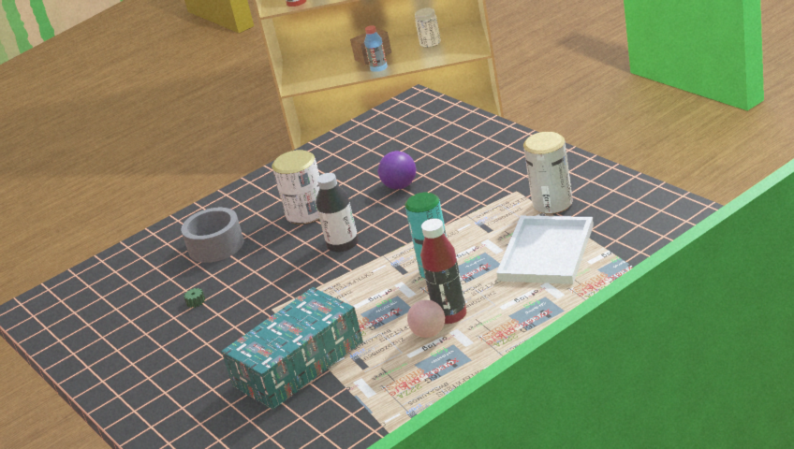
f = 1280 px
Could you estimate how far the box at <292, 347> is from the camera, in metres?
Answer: 1.79 meters.
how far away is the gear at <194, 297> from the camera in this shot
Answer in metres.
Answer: 2.04 meters.
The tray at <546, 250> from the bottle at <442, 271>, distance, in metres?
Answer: 0.23 meters.
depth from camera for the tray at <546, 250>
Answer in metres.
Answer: 1.99 meters.
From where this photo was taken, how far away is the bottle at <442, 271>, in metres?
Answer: 1.83 meters.
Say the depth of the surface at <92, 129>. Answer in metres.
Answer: 4.37 meters.
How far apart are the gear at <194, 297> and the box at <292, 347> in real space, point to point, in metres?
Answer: 0.31 meters.
